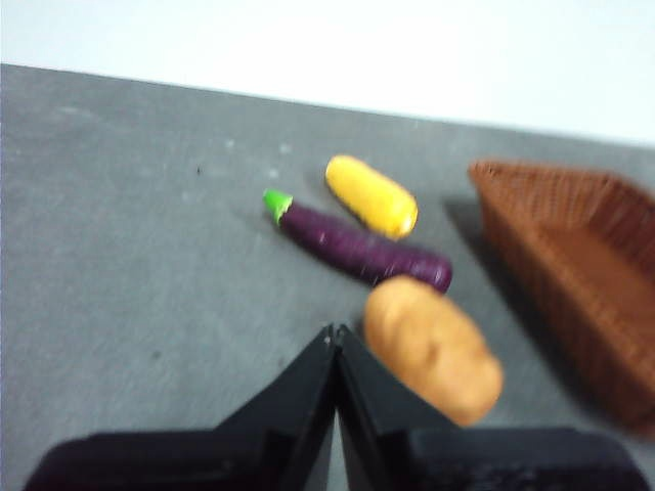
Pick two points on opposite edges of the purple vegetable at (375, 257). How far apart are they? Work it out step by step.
Physical span ≈ 15.8 cm
Edge pixels: (271, 217), (448, 286)
Span in pixels = sqrt((448 - 271)^2 + (286 - 217)^2) = 190 px
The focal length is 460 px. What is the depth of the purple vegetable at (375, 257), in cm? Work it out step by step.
Depth = focal length * physical span / span in pixels = 460 * 15.8 / 190 = 38.3 cm
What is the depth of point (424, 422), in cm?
8.0
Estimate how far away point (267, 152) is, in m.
0.55
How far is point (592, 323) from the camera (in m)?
0.28
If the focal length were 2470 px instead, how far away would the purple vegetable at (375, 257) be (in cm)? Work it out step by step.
Depth = focal length * physical span / span in pixels = 2470 * 15.8 / 190 = 205.4 cm
